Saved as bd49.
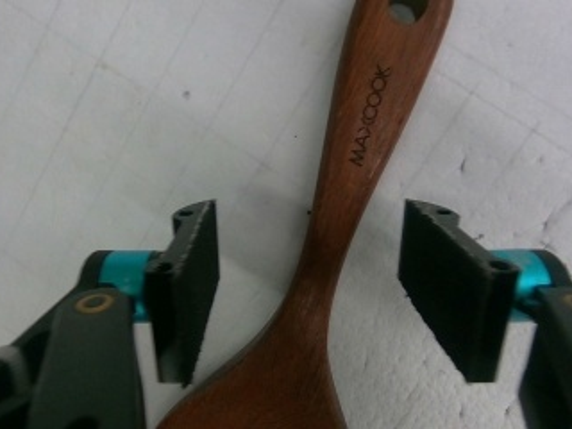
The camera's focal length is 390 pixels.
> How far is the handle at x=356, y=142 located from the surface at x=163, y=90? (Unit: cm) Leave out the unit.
5.8
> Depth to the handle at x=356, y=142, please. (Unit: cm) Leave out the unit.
9.8
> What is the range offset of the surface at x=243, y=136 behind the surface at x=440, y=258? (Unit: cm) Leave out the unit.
3.5
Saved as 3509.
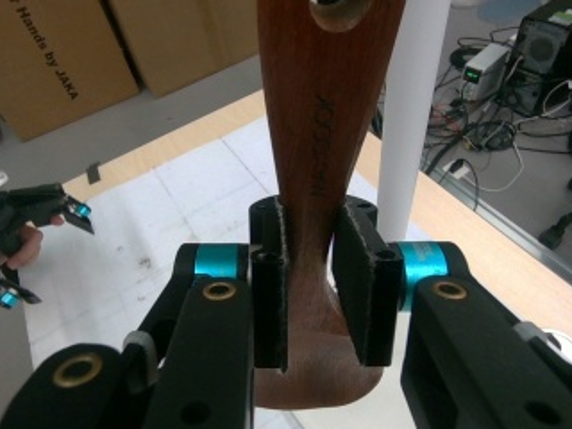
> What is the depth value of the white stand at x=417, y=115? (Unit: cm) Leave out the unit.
20.1
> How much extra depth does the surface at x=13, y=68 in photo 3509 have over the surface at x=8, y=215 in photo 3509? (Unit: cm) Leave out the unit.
116.3
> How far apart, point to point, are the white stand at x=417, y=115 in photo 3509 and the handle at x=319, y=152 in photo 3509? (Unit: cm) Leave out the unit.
13.7
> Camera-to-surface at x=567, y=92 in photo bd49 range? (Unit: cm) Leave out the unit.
10.6
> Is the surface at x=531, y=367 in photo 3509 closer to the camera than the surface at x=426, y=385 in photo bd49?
yes
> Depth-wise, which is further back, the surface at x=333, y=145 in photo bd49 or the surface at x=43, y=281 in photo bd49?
surface at x=43, y=281 in photo bd49
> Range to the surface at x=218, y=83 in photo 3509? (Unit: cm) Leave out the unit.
194.0
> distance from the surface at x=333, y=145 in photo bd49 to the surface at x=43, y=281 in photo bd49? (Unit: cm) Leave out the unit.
10.1
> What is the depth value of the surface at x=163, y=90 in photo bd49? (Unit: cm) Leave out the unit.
11.2
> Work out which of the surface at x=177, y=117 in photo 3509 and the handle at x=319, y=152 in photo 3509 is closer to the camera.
handle at x=319, y=152 in photo 3509
